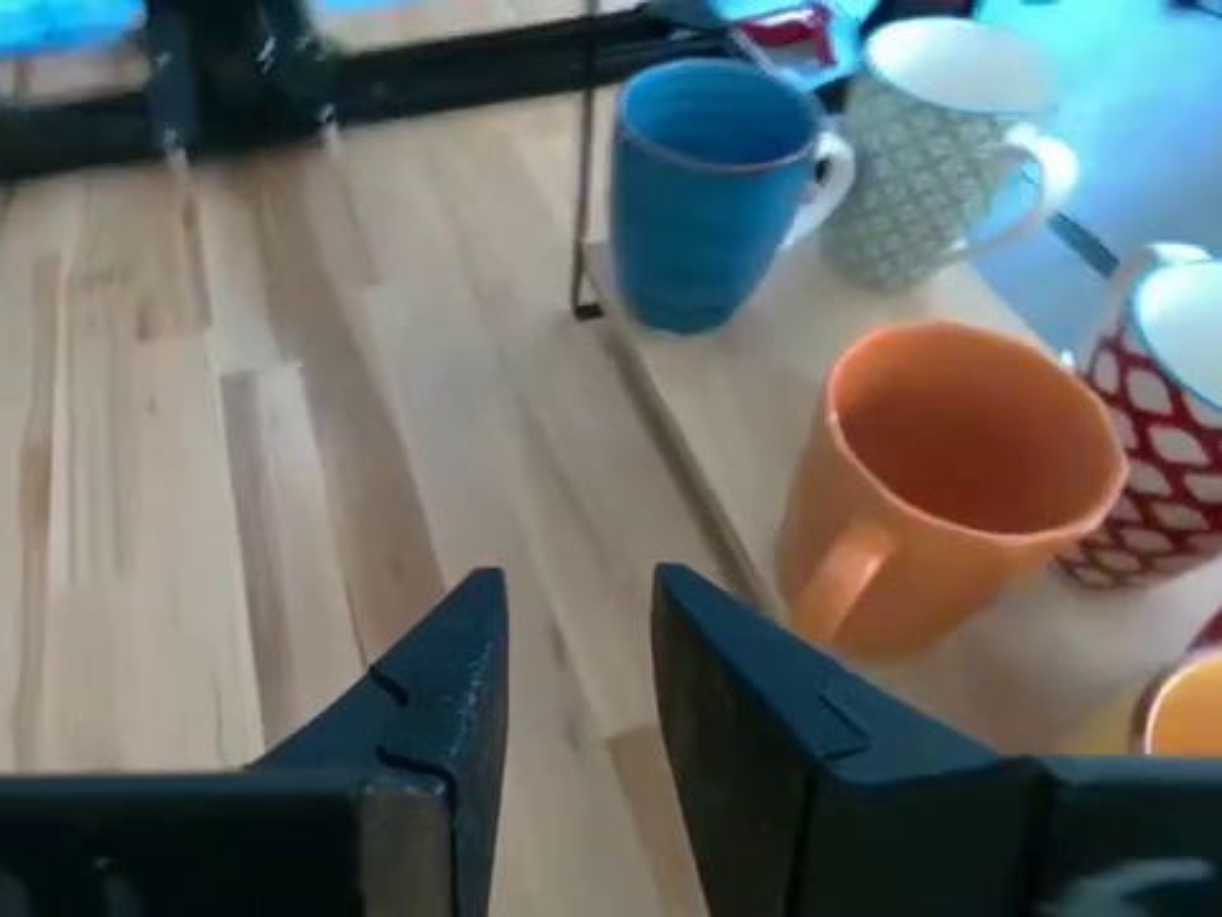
If a vertical line swept across the image from left to right, which would it hit last: the patterned mug seen at (1192, 365) or the orange mug seen at (961, 472)? The patterned mug
In a horizontally mirrored copy of this shot, the patterned mug seen at (1192, 365) sits on which side of the blue mug seen at (724, 141), left or right? Left
If an ultrasonic sensor beside the lens pinged both, which echo would return first: the patterned mug seen at (1192, 365) or the blue mug seen at (724, 141)? The patterned mug
Viewed from the camera, which direction does the blue mug seen at (724, 141) move if it trades places with the orange mug seen at (961, 472): right or left? Right
If the only one of the patterned mug seen at (1192, 365) and the blue mug seen at (724, 141) left unmoved is the one nearest the lens, is the blue mug seen at (724, 141) left unmoved? No
